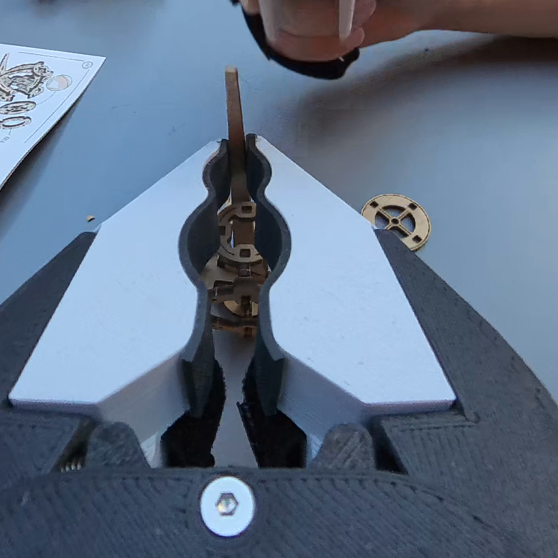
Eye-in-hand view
Prompt: what is distance of the spot at pixel (321,105) to the camera
Response: Around 23.7 cm.

Prompt: How distant is the spot at pixel (187,422) from the spot at pixel (51,292)?
Response: Around 10.2 cm.

Prompt: State how much farther from the camera the spot at pixel (259,186) is than the spot at pixel (292,275).
Response: Around 3.8 cm.

Prompt: Depth estimate for the spot at pixel (550,195), please.
Response: Around 21.5 cm.

Prompt: Ranking the spot at pixel (187,422) and the spot at pixel (90,380) by distance from the camera, which comes out farther?
Response: The spot at pixel (187,422).

